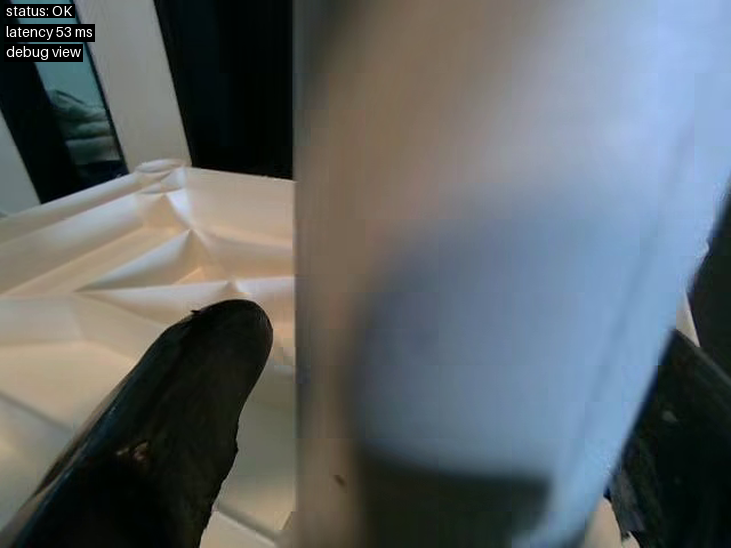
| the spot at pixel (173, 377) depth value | 2.6 inches |
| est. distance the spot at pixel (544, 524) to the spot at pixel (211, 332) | 2.3 inches |
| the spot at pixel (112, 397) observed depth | 2.6 inches |
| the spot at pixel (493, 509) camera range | 2.5 inches |
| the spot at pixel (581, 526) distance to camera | 2.7 inches |
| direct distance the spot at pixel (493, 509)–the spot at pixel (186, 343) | 2.0 inches |
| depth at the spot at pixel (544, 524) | 2.6 inches |
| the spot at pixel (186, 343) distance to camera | 2.9 inches |
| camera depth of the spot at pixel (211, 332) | 3.1 inches |
